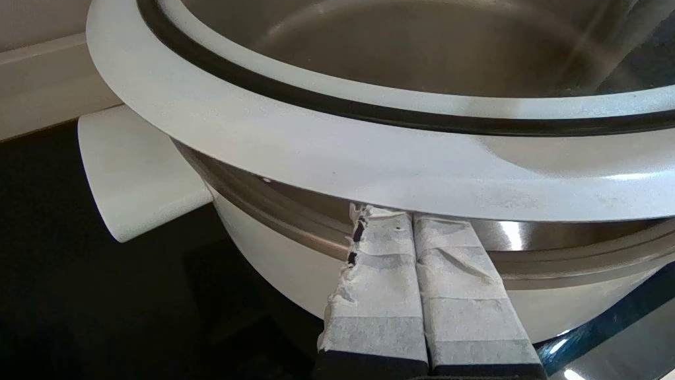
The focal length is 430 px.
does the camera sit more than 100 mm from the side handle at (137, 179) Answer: Yes.
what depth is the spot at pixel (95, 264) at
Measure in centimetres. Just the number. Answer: 27.7
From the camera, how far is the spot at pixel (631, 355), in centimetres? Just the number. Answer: 22.2
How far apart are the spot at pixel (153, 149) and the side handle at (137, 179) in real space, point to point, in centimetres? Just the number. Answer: 1.6
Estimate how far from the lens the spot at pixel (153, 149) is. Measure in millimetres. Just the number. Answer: 209
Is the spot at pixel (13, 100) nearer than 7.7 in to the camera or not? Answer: No.
